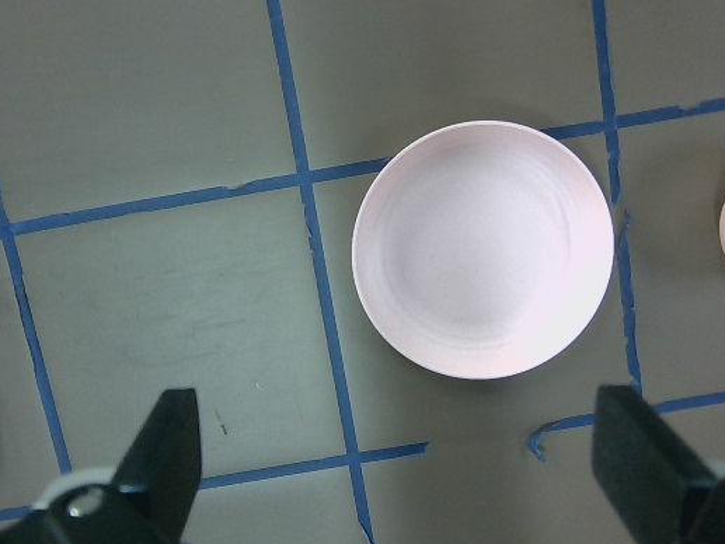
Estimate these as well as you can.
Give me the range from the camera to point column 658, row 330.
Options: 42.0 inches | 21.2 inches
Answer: 21.2 inches
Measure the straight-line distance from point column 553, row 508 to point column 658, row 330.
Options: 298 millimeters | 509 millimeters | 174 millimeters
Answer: 174 millimeters
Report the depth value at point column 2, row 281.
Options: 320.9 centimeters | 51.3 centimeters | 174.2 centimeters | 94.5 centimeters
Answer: 51.3 centimeters
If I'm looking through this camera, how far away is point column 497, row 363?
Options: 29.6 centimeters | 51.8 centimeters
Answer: 51.8 centimeters
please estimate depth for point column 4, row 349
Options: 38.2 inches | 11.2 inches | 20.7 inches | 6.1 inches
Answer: 20.7 inches
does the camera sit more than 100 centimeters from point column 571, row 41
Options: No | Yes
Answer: No
